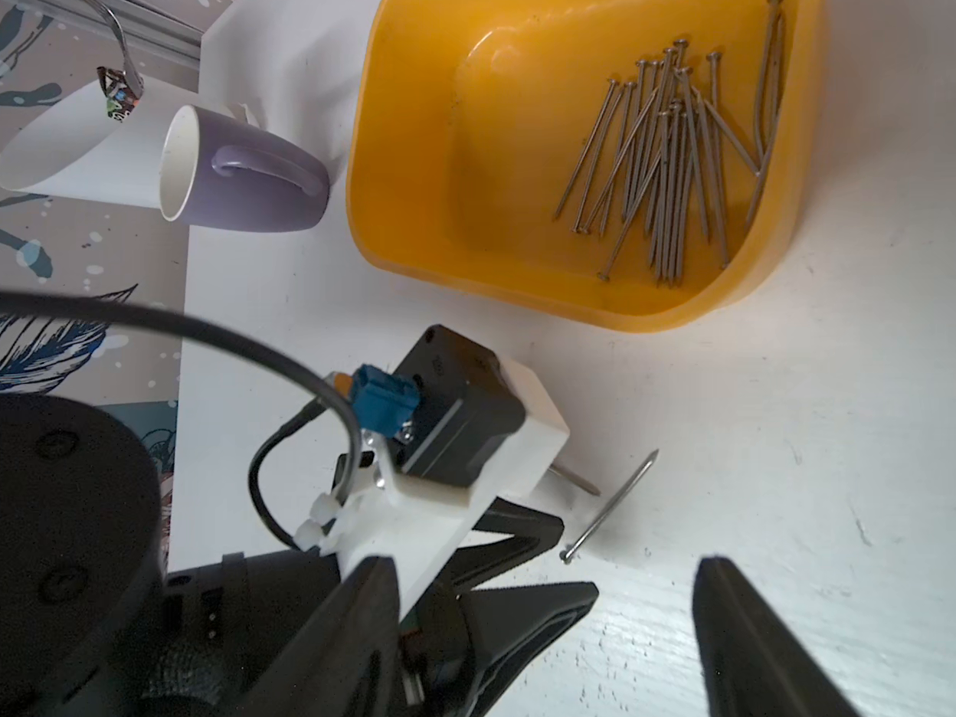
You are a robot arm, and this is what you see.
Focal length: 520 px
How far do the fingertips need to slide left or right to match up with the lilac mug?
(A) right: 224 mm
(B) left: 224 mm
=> B
